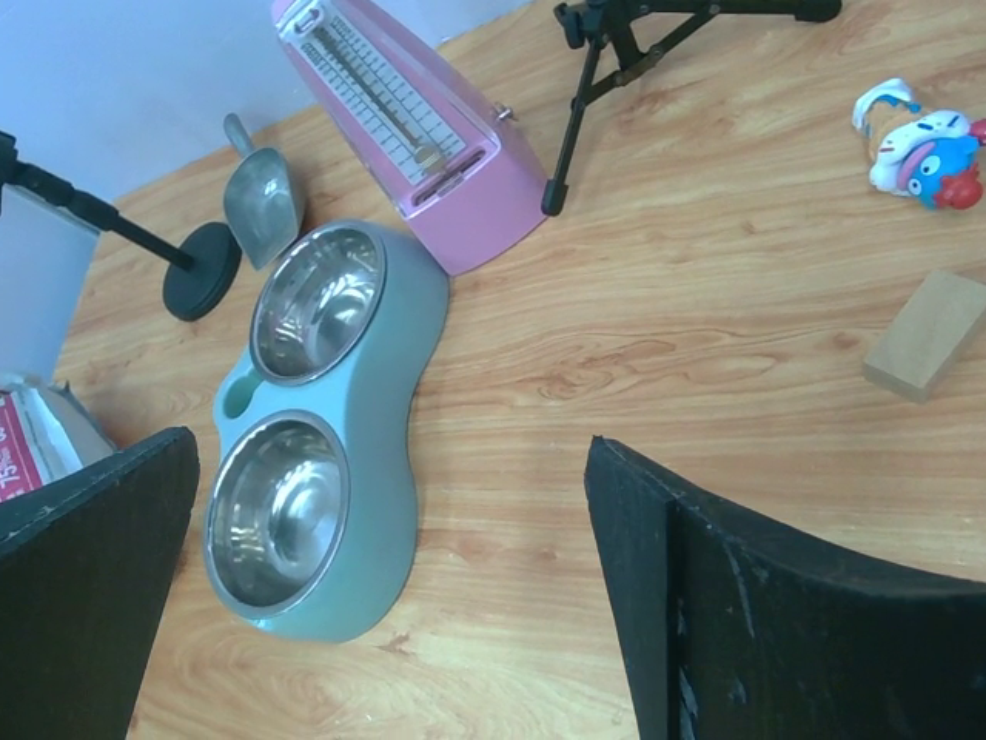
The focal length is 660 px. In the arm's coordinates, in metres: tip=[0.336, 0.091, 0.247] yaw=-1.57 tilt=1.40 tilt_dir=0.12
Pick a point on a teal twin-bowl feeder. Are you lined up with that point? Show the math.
Teal twin-bowl feeder: pixel (310, 517)
Going straight down, the gripper lands at: (685, 590)
Offset right in the picture ≈ -0.243 m
Offset up in the picture ≈ 0.071 m
Picture right, in the arm's axes = (cos(yaw), sin(yaw)) = (cos(-1.57), sin(-1.57)) = (0.001, -1.000)
Picture up, in the arm's axes = (-sin(yaw), cos(yaw)) = (1.000, 0.001)
Move = offset right × picture right + offset up × picture up = -0.243 × (0.001, -1.000) + 0.071 × (1.000, 0.001) = (0.071, 0.243) m
New position = tip + move = (0.336, 0.091) + (0.071, 0.243) = (0.407, 0.334) m
Distance to move = √(0.071² + 0.243²) = 0.253 m
Lined up (within 0.02 m)? 0.253 ≥ 0.02, so no
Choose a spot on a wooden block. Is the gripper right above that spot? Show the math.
Wooden block: pixel (946, 312)
Going straight down, the gripper lands at: (685, 590)
Offset right in the picture ≈ 0.133 m
Offset up in the picture ≈ 0.094 m
Picture right, in the arm's axes = (cos(yaw), sin(yaw)) = (cos(-1.57), sin(-1.57)) = (0.001, -1.000)
Picture up, in the arm's axes = (-sin(yaw), cos(yaw)) = (1.000, 0.001)
Move = offset right × picture right + offset up × picture up = 0.133 × (0.001, -1.000) + 0.094 × (1.000, 0.001) = (0.094, -0.133) m
New position = tip + move = (0.336, 0.091) + (0.094, -0.133) = (0.430, -0.042) m
Distance to move = √(0.094² + (-0.133)²) = 0.163 m
Lined up (within 0.02 m)? 0.163 ≥ 0.02, so no
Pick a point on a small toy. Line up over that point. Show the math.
Small toy: pixel (923, 139)
Going straight down, the gripper lands at: (685, 590)
Offset right in the picture ≈ 0.148 m
Offset up in the picture ≈ 0.172 m
Picture right, in the arm's axes = (cos(yaw), sin(yaw)) = (cos(-1.57), sin(-1.57)) = (0.001, -1.000)
Picture up, in the arm's axes = (-sin(yaw), cos(yaw)) = (1.000, 0.001)
Move = offset right × picture right + offset up × picture up = 0.148 × (0.001, -1.000) + 0.172 × (1.000, 0.001) = (0.172, -0.148) m
New position = tip + move = (0.336, 0.091) + (0.172, -0.148) = (0.508, -0.057) m
Distance to move = √(0.172² + (-0.148)²) = 0.227 m
Already lined up (within 0.02 m)? 0.227 ≥ 0.02, so no
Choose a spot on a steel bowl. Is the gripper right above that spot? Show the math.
Steel bowl: pixel (319, 296)
Going straight down, the gripper lands at: (685, 590)
Offset right in the picture ≈ -0.223 m
Offset up in the picture ≈ 0.235 m
Picture right, in the arm's axes = (cos(yaw), sin(yaw)) = (cos(-1.57), sin(-1.57)) = (0.001, -1.000)
Picture up, in the arm's axes = (-sin(yaw), cos(yaw)) = (1.000, 0.001)
Move = offset right × picture right + offset up × picture up = -0.223 × (0.001, -1.000) + 0.235 × (1.000, 0.001) = (0.235, 0.223) m
New position = tip + move = (0.336, 0.091) + (0.235, 0.223) = (0.571, 0.314) m
Distance to move = √(0.235² + 0.223²) = 0.324 m
Lined up (within 0.02 m)? 0.324 ≥ 0.02, so no
